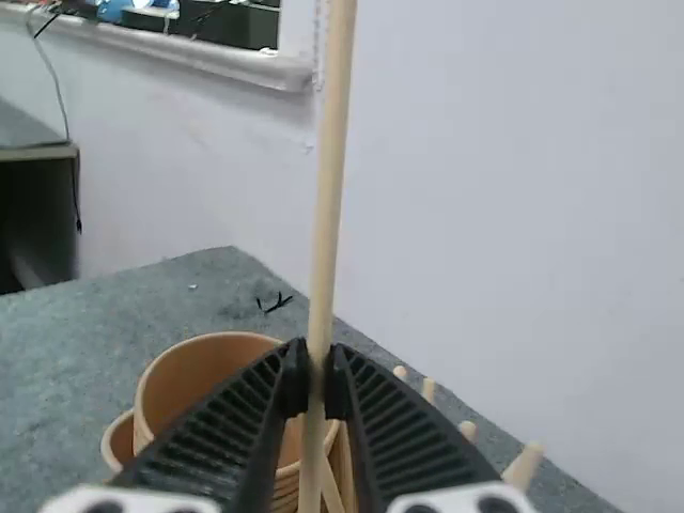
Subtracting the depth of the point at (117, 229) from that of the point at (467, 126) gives -59.7cm.
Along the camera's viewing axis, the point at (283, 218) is 62.5cm out.
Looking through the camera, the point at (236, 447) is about 8.7cm away.
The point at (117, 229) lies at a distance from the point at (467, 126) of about 84.4cm.
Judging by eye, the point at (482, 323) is 45.0cm from the camera.
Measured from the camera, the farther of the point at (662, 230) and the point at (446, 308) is the point at (446, 308).
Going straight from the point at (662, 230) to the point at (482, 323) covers 16.8cm.
